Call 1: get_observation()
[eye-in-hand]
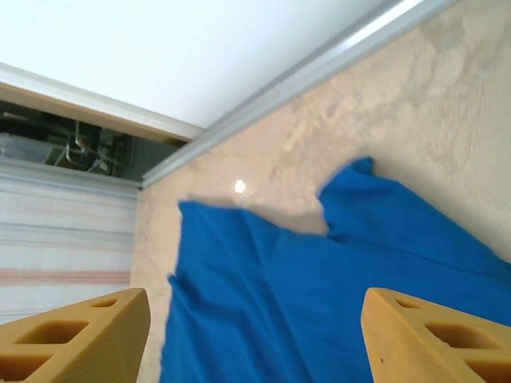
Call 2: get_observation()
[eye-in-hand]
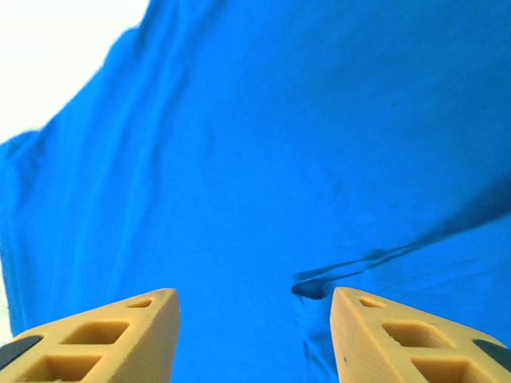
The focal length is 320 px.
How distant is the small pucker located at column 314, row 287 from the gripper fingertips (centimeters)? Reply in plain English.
The fingertips are 10.9 cm from the small pucker located at column 314, row 287.

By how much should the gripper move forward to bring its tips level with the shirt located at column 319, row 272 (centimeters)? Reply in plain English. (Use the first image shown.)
The shirt located at column 319, row 272: 18.3 cm.

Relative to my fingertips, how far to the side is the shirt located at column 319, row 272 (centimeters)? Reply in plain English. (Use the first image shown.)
I'd say 6.5 cm right.

